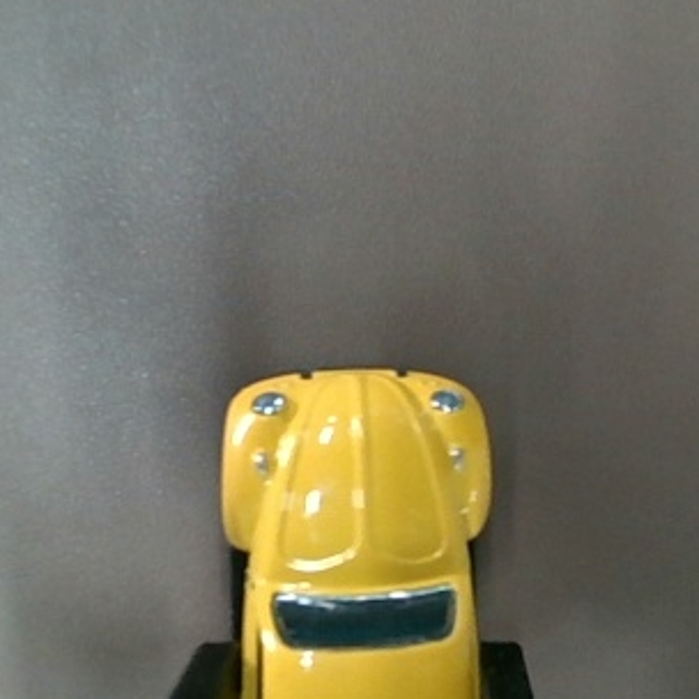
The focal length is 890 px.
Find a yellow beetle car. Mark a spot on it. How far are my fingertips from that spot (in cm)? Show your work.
Where the fingertips would meet: pixel (358, 689), depth ≈ 16.4 cm
Yellow beetle car: pixel (352, 467), depth ≈ 14.4 cm
Ahead = object depth - fingertip depth = 14.4 - 16.4 = -2.0 cm
Right of the fingertips ≈ 0.0 cm
Down from the fingertips ≈ -4.4 cm
Total distance = √(ahead² + right² + down²) = √((-2.0)² + 0.0² + (-4.4)²) = 4.8 cm
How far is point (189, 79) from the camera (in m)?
0.163
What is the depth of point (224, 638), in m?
0.170
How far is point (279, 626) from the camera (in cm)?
14.0
